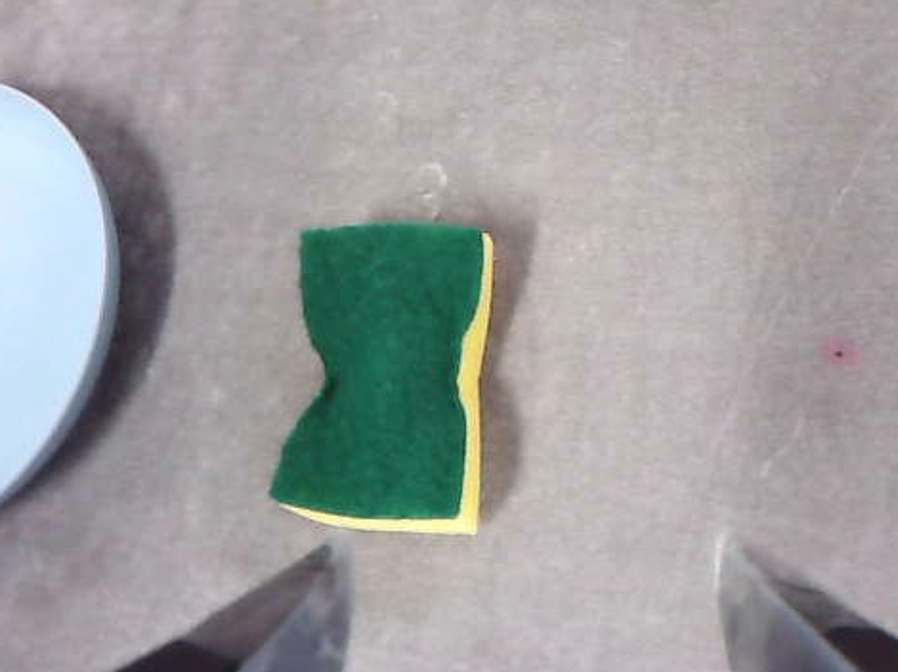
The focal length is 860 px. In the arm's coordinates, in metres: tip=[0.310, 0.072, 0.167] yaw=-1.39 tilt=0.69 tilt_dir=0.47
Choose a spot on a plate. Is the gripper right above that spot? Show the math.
Plate: at (16, 266)
Where the gripper would land: (642, 606)
Error right in the image ≈ -0.260 m
Error up in the image ≈ 0.137 m
Image right, in the arm's axes = (cos(yaw), sin(yaw)) = (cos(-1.39), sin(-1.39)) = (0.180, -0.984)
Image up, in the arm's axes = (-sin(yaw), cos(yaw)) = (0.984, 0.180)
Move = error right · image right + error up · image up = -0.260 · (0.180, -0.984) + 0.137 · (0.984, 0.180) = (0.088, 0.281) m
Target = tip + move = (0.310, 0.072) + (0.088, 0.281) = (0.398, 0.353) m
Length of the move = √(0.088² + 0.281²) = 0.294 m
Lined up (within 0.02 m)? 0.294 ≥ 0.02, so no
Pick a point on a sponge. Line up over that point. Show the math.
Sponge: at (381, 453)
Where the gripper would land: (642, 606)
Error right in the image ≈ -0.079 m
Error up in the image ≈ 0.045 m
Image right, in the arm's axes = (cos(yaw), sin(yaw)) = (cos(-1.39), sin(-1.39)) = (0.180, -0.984)
Image up, in the arm's axes = (-sin(yaw), cos(yaw)) = (0.984, 0.180)
Move = error right · image right + error up · image up = -0.079 · (0.180, -0.984) + 0.045 · (0.984, 0.180) = (0.030, 0.086) m
Target = tip + move = (0.310, 0.072) + (0.030, 0.086) = (0.340, 0.158) m
Length of the move = √(0.030² + 0.086²) = 0.091 m
Lined up to begin with (within 0.02 m)? 0.091 ≥ 0.02, so no
